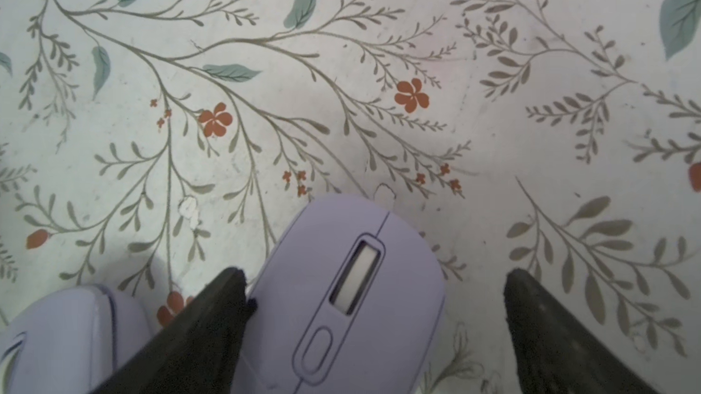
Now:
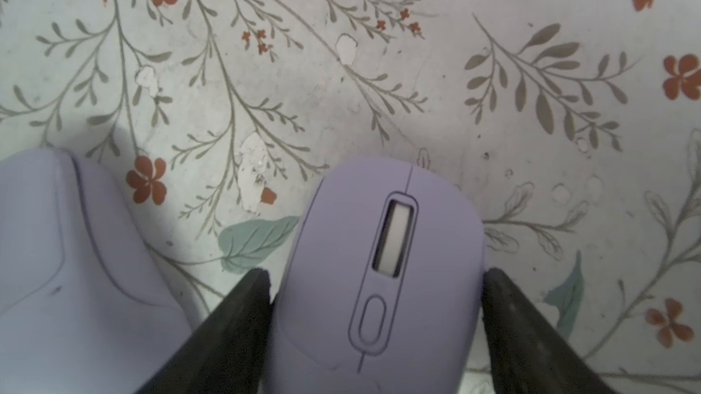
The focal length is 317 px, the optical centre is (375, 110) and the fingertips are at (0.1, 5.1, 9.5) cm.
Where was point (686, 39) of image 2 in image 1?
out of view
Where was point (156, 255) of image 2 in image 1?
out of view
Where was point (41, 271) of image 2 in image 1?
out of view
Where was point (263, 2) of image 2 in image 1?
[306, 143]
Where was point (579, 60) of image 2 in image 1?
[632, 241]
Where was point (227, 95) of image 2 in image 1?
[263, 236]
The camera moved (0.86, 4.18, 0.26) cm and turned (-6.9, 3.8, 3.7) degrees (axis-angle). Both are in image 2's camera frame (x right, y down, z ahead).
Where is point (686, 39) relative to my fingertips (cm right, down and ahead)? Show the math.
In image 1: out of view, so can't triangulate
Depth by eye ≈ 12.0 cm
Right of the camera ≈ 11.8 cm
Down from the camera ≈ -2.5 cm
Offset = (right, down, depth) − fingertips = (11.8, -2.5, 12.0) − (0.1, 5.1, 9.5) = (11.7, -7.6, 2.5) cm
Between the fingers? no
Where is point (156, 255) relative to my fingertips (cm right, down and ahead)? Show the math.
In image 1: out of view, so can't triangulate
Depth by eye ≈ 12.4 cm
Right of the camera ≈ -8.6 cm
Down from the camera ≈ 5.3 cm
Offset = (right, down, depth) − fingertips = (-8.6, 5.3, 12.4) − (0.1, 5.1, 9.5) = (-8.7, 0.2, 2.9) cm
Between the fingers? no
